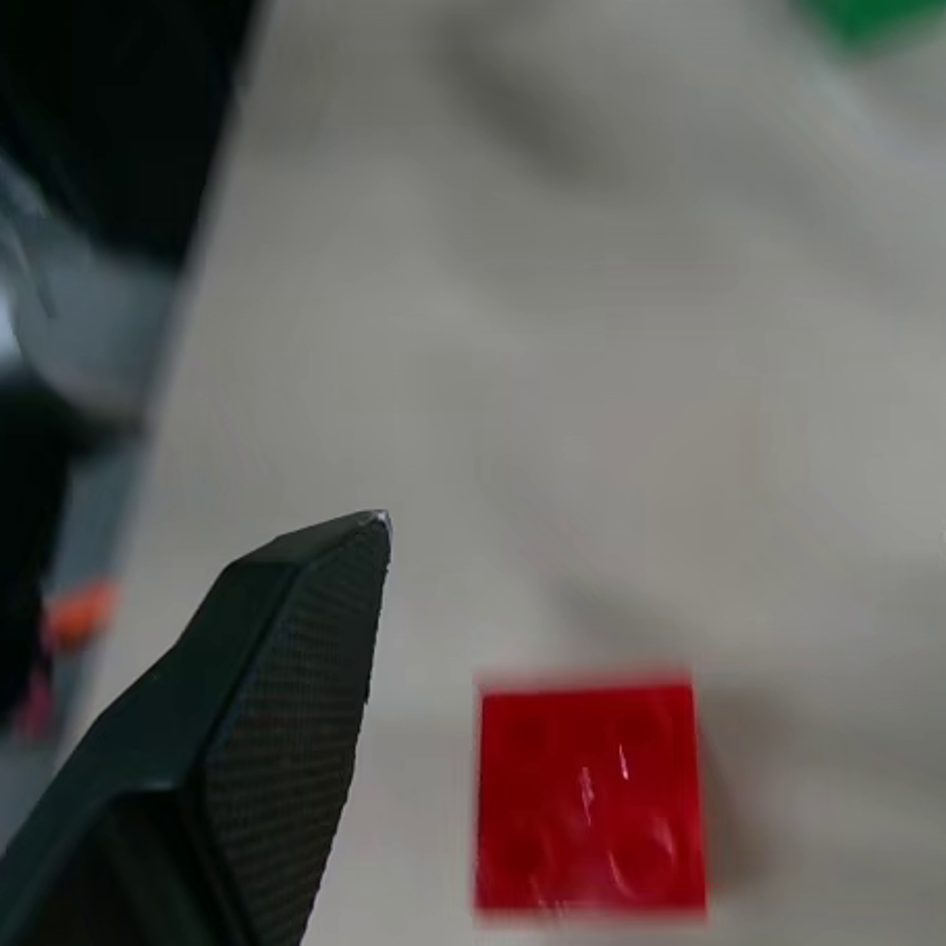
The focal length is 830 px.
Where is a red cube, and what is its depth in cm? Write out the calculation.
Pixel: (589, 816)
Opposite edges: (478, 802), (698, 795)
Apparent span = sqrt((698 - 478)^2 + (802 - 795)^2) = 220 px
Real span: about 2.7 cm
Depth = focal length * real span / apparent span = 830 * 2.7 / 220 = 10.2 cm
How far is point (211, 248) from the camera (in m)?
0.198
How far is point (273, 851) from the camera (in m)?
0.066
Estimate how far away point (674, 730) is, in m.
0.101
